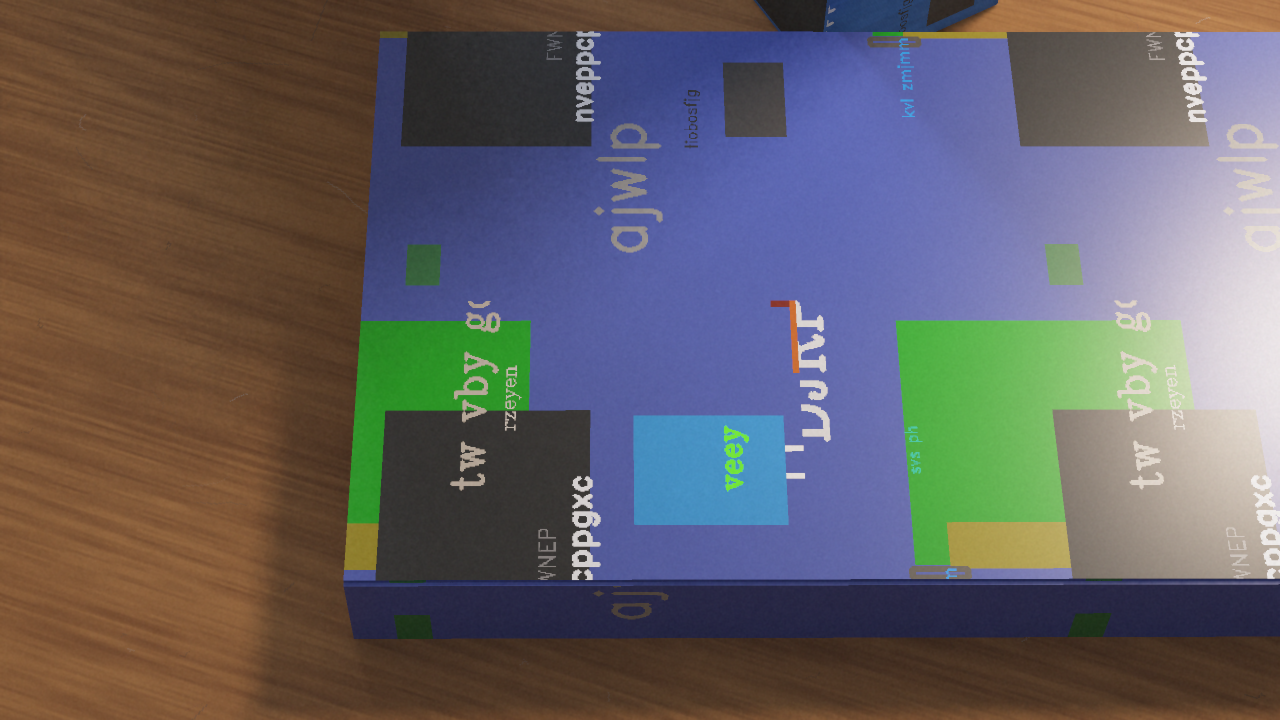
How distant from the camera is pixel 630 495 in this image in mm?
554

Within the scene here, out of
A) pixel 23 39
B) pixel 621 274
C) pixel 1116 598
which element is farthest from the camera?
pixel 23 39

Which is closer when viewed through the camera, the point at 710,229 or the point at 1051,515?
the point at 1051,515

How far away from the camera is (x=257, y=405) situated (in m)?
0.599

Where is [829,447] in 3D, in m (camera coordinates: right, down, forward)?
(0.044, 0.020, 0.562)

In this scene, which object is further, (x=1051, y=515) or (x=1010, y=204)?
(x=1010, y=204)

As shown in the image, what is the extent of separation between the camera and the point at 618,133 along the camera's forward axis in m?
0.612

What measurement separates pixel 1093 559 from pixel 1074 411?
0.040 meters

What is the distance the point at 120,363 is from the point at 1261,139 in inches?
11.63

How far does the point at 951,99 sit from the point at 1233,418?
114 millimetres

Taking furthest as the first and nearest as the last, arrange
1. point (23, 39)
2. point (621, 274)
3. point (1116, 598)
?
point (23, 39), point (621, 274), point (1116, 598)

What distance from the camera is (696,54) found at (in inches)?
24.69

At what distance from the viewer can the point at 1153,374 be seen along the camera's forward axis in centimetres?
57.4

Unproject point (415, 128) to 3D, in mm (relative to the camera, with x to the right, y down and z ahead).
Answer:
(-57, -59, 613)

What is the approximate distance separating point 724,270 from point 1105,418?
0.099 meters

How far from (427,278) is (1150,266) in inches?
7.00

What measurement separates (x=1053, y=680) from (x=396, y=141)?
0.211 meters

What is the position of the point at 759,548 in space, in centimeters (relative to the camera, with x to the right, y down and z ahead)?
(2.7, 4.3, 54.7)

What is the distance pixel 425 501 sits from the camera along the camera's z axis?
0.553 meters

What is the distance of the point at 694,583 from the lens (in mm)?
543

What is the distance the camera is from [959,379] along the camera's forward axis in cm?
57.2

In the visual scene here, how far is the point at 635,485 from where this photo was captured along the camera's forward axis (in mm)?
555
